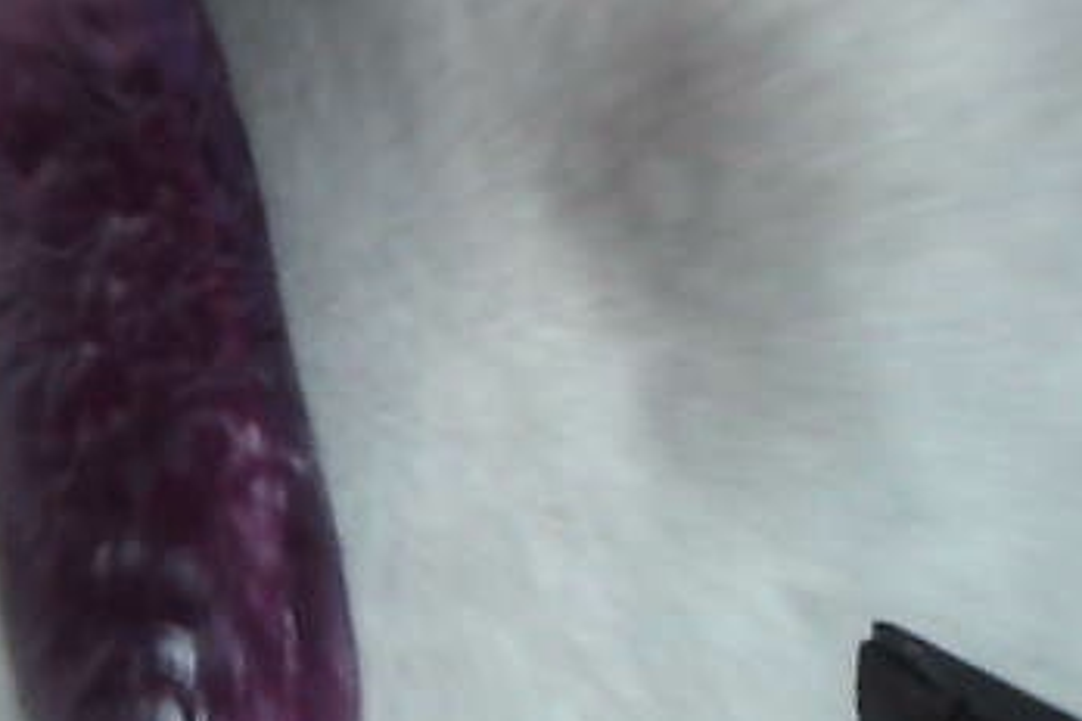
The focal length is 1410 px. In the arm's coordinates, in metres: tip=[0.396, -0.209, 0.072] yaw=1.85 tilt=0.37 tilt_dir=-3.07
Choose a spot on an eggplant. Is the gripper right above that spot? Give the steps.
Eggplant: pixel (172, 607)
Spot straight below the gripper: (363, 616)
Gap right in the picture ≈ -0.022 m
Gap up in the picture ≈ 0.003 m
Picture right, in the arm's axes = (cos(yaw), sin(yaw)) = (cos(1.85), sin(1.85)) = (-0.276, 0.961)
Picture up, in the arm's axes = (-sin(yaw), cos(yaw)) = (-0.961, -0.276)
Move = gap right × picture right + gap up × picture up = -0.022 × (-0.276, 0.961) + 0.003 × (-0.961, -0.276) = (0.003, -0.022) m
New position = tip + move = (0.396, -0.209) + (0.003, -0.022) = (0.399, -0.231) m
Distance to move = √(0.003² + (-0.022)²) = 0.022 m
Lined up (within 0.02 m)? 0.022 ≥ 0.02, so no
